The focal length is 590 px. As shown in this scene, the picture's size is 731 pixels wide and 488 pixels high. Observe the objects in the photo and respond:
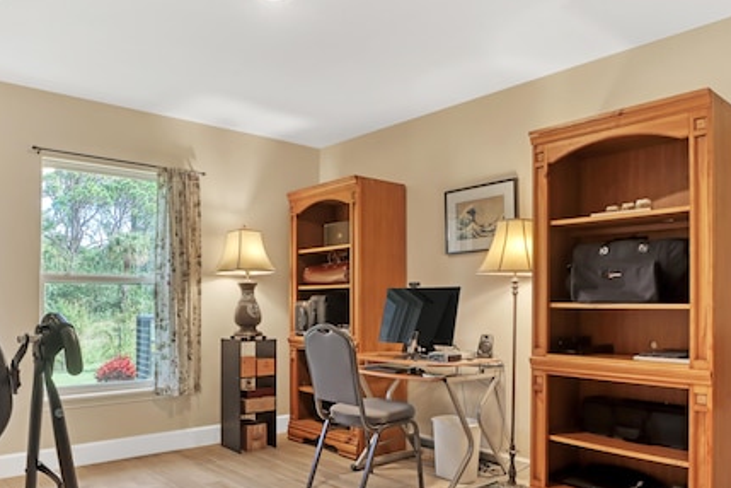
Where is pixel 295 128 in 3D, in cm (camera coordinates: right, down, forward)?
(-59, -94, 498)

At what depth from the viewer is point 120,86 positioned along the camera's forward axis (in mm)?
3959

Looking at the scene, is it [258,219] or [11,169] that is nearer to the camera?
[11,169]

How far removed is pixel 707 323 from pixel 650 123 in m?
0.95

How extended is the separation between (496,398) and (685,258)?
1.52 meters

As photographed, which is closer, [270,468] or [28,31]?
[28,31]

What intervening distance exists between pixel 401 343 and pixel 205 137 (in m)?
2.29

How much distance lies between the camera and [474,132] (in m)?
4.27

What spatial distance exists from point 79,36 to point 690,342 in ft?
11.2

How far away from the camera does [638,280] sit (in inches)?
115

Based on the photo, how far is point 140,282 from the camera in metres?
4.41

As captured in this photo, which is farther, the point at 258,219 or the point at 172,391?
the point at 258,219

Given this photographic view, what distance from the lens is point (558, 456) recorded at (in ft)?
10.5

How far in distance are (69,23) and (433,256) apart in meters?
2.76

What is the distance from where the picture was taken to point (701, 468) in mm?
2573

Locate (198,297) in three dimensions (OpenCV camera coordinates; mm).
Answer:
(-1300, 420, 4516)

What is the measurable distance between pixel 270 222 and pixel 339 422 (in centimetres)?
228

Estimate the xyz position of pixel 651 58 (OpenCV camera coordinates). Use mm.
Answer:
(1564, -1004, 3417)

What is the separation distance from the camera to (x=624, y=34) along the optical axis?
333 cm

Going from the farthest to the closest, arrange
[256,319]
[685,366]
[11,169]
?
[256,319] > [11,169] > [685,366]

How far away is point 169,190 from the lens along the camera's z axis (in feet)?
14.6

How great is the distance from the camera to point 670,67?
3344 millimetres

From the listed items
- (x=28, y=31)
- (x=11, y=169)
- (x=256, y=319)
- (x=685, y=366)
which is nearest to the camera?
(x=685, y=366)
